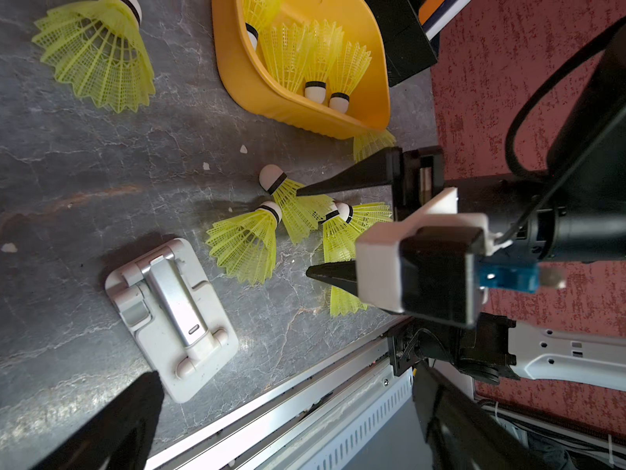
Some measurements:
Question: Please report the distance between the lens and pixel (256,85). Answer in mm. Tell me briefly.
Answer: The distance from the camera to pixel (256,85) is 228 millimetres.

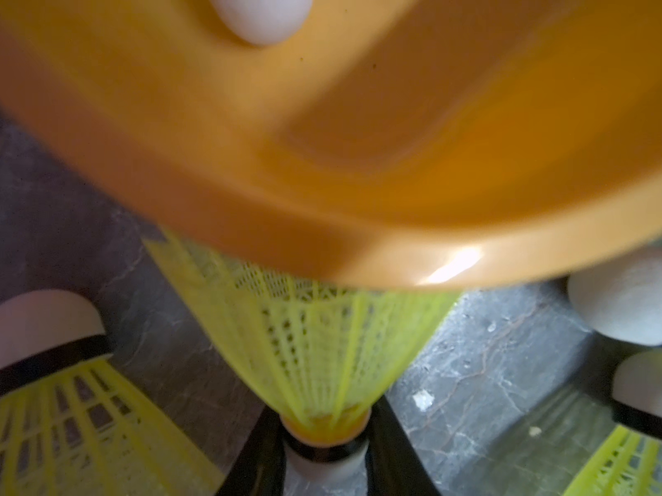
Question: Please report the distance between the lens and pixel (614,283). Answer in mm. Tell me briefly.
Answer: The distance from the camera to pixel (614,283) is 78 millimetres.

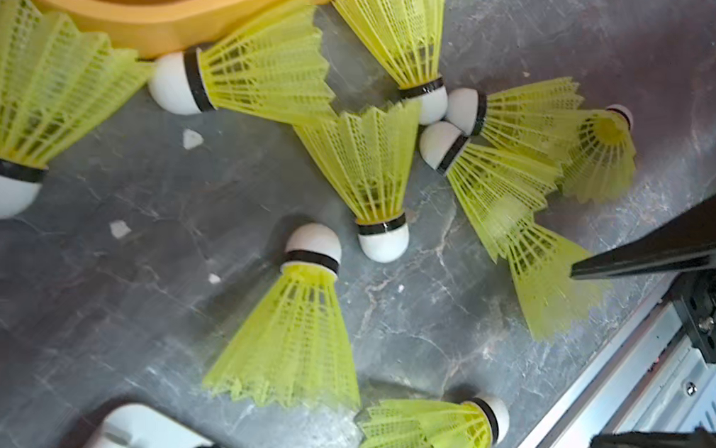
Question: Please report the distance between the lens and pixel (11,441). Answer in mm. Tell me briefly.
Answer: The distance from the camera to pixel (11,441) is 221 millimetres.

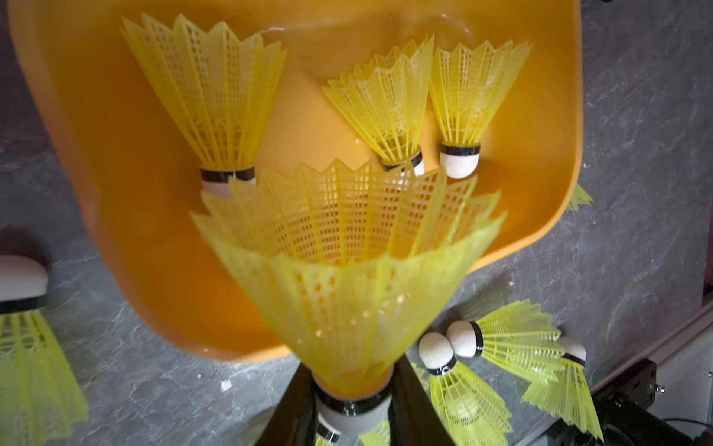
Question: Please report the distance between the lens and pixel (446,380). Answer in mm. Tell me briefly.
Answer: The distance from the camera to pixel (446,380) is 209 millimetres.

